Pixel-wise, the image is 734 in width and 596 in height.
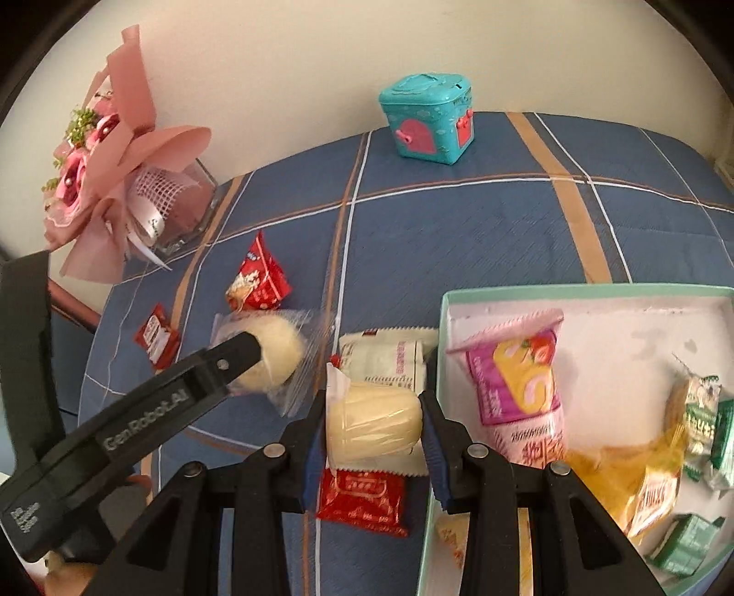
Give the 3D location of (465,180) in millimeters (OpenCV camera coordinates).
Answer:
(88, -135, 231)

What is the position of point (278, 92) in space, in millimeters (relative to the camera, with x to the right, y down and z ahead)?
(-127, -316, 273)

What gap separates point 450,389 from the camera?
0.143 metres

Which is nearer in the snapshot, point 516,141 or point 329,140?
point 516,141

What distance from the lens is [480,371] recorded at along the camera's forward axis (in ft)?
0.399

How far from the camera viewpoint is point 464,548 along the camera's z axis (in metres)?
0.097

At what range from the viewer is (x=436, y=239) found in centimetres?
21.2

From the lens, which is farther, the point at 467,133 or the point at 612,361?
the point at 467,133

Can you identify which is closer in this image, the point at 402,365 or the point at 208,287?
the point at 402,365

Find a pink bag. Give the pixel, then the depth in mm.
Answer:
(519, 376), 112 mm

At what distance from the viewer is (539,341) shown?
11.6 cm

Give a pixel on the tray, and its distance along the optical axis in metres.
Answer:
[587,289], 0.134 metres

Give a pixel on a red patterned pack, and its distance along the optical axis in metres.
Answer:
(363, 500), 0.143 metres

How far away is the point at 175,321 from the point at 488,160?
0.398 m

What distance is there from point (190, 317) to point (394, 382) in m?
0.256

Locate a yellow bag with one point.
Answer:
[638, 477]

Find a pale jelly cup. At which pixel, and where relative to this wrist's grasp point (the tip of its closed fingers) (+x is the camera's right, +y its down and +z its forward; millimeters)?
(373,427), offset (-1, 0, -34)

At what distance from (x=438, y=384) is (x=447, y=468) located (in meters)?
0.074

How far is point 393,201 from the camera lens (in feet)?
0.799

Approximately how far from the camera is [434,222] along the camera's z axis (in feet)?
0.719

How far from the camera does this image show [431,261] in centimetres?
20.5

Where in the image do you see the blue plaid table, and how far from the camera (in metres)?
(482, 229), 0.202 metres

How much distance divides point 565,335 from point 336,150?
1.131 feet
